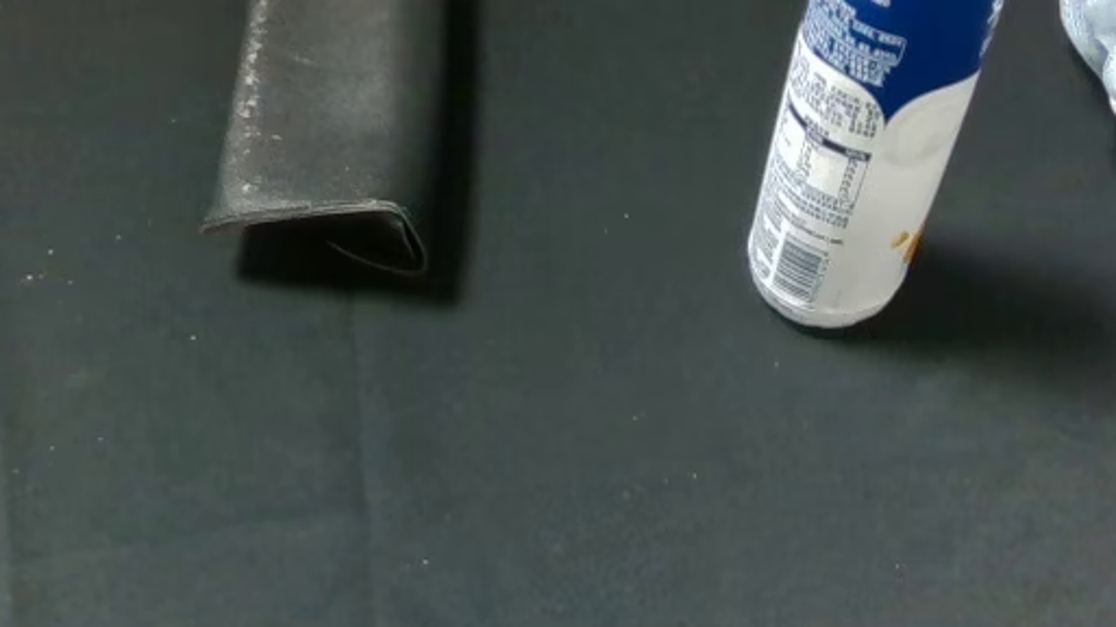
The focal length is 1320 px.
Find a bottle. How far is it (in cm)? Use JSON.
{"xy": [866, 129], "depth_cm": 35.2}
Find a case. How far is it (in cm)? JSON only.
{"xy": [333, 85], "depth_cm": 43.3}
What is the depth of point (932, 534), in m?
0.394
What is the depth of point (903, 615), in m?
0.381
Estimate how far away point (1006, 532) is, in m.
0.395
